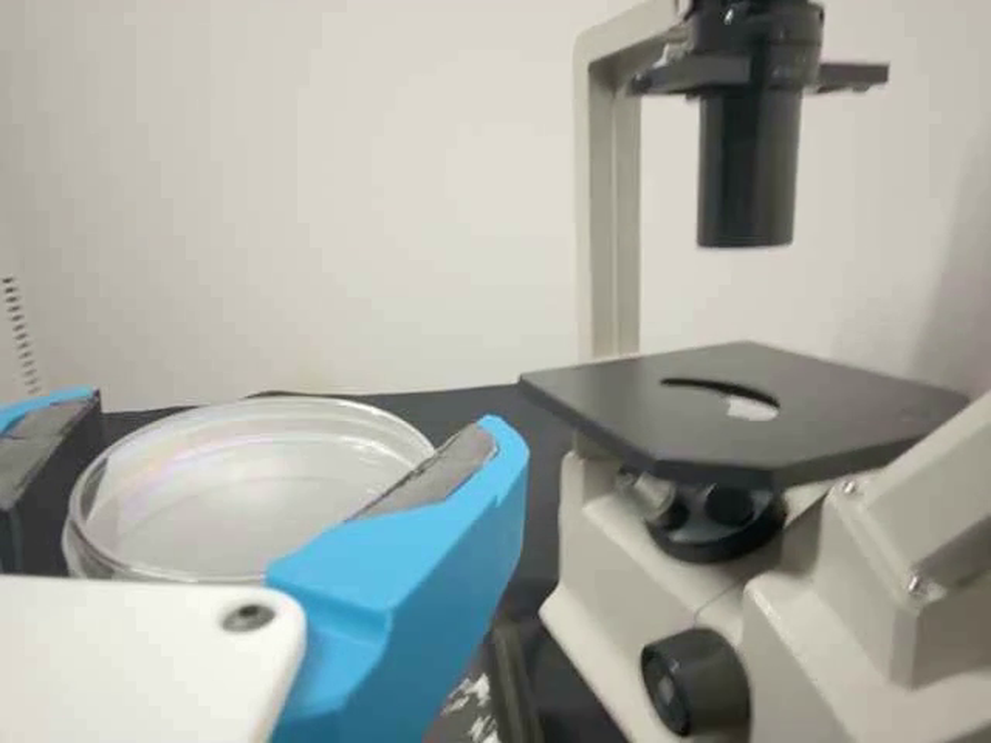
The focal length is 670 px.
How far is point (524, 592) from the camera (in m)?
0.544
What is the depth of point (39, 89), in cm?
105.0
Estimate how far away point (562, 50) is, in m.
1.044
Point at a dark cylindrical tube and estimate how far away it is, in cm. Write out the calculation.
Pixel: (748, 154)
Edge pixels: (747, 246), (751, 88)
Size in pixels = sqrt((751 - 747)^2 + (246 - 88)^2) = 158 px
Physical size ≈ 7.3 cm
Distance from the camera = focal length * physical size / size in pixels = 670 * 7.3 / 158 = 31.0 cm
